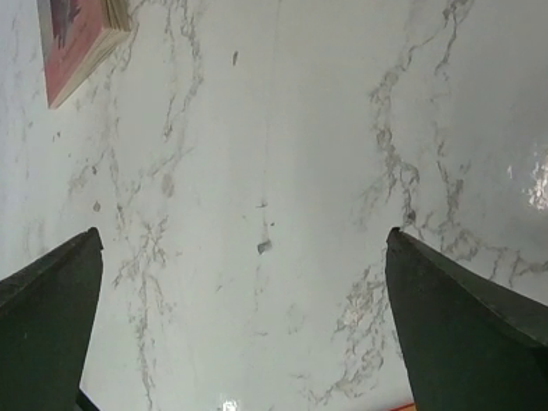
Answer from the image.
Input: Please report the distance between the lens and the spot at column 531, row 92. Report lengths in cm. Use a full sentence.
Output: From the viewpoint of this photo, the spot at column 531, row 92 is 15.6 centimeters away.
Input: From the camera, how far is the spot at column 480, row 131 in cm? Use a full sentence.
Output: From where the picture was taken, the spot at column 480, row 131 is about 16.8 centimeters away.
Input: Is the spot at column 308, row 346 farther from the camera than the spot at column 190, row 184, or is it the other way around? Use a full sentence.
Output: Checking the spot at column 308, row 346 against the spot at column 190, row 184, the farther from the camera turns out to be the spot at column 190, row 184.
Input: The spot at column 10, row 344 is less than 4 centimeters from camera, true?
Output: no
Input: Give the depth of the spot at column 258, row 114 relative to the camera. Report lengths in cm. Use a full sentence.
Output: Relative to the camera, the spot at column 258, row 114 sits at a depth of 24.2 centimeters.
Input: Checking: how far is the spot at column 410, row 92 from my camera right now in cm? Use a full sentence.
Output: From where the picture was taken, the spot at column 410, row 92 is about 18.5 centimeters away.
